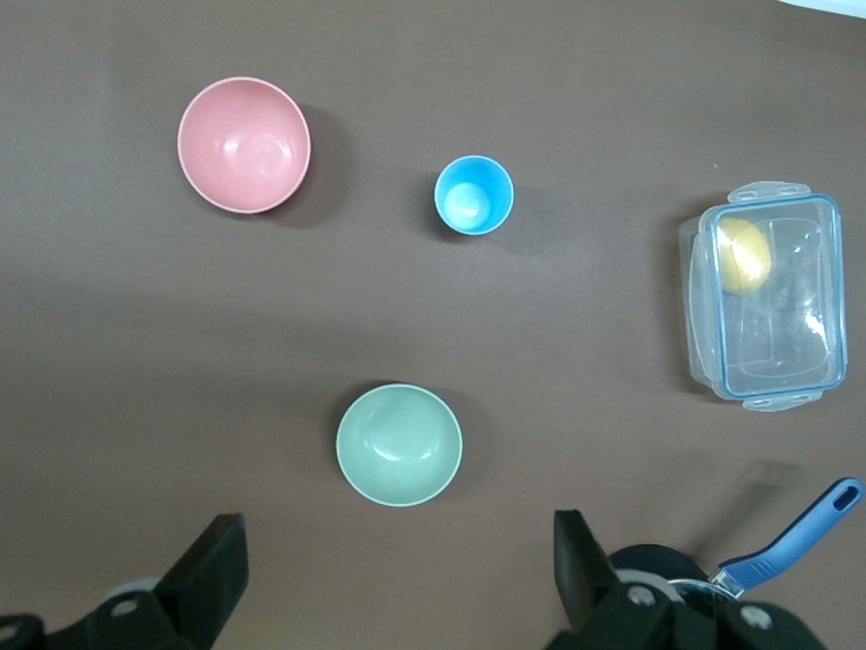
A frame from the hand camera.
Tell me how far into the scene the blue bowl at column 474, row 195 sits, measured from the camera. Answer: 0.583 m.
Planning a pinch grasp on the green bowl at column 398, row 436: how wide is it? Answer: 0.139 m.
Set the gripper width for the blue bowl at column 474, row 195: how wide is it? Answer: 0.083 m.
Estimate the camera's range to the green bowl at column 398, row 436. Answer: 0.608 m.
